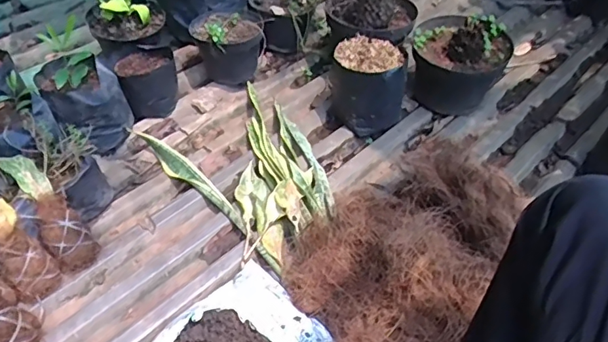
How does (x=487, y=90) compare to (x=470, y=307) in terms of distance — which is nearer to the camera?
(x=470, y=307)

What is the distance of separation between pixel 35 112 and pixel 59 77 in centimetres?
8.3

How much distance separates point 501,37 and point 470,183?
1.375 ft

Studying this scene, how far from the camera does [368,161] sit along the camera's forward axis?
106.8 cm

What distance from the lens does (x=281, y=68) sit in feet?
4.224

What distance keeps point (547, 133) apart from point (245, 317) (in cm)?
80.6

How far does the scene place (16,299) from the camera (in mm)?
769

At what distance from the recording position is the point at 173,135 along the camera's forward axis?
1.105 meters

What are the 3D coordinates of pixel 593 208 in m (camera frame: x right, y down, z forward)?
(0.243, 0.032, 0.419)

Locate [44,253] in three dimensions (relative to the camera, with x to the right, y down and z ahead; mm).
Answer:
(-424, 136, 794)

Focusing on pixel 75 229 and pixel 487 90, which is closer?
pixel 75 229

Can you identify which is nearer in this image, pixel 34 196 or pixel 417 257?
pixel 417 257

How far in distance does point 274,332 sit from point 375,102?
0.550 m

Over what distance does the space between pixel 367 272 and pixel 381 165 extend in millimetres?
371

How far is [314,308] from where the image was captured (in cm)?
74.2

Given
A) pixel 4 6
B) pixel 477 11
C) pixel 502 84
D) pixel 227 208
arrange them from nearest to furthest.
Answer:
pixel 227 208
pixel 502 84
pixel 4 6
pixel 477 11

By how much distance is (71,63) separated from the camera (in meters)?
1.005

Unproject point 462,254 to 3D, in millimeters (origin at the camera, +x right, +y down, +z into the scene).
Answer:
(239, 127, 744)

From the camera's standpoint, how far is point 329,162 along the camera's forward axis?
1047 mm

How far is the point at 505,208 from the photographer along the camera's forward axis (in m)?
0.794

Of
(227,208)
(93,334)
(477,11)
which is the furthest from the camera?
(477,11)

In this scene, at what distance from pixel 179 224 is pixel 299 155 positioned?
0.936ft

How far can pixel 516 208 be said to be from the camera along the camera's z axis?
821 millimetres
